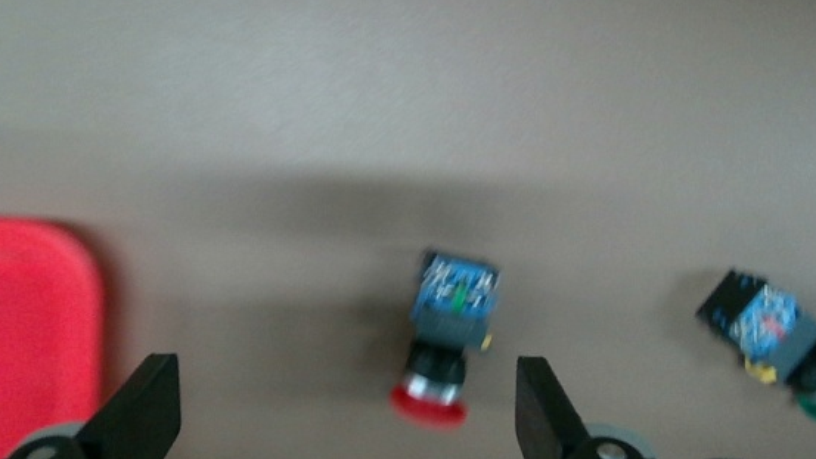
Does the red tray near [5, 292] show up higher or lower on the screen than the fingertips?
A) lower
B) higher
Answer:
B) higher
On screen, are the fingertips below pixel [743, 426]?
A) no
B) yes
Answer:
A) no
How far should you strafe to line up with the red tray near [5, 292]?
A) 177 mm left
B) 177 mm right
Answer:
A) 177 mm left
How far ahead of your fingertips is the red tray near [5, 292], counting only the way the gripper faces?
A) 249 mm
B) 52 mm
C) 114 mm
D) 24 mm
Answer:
C) 114 mm
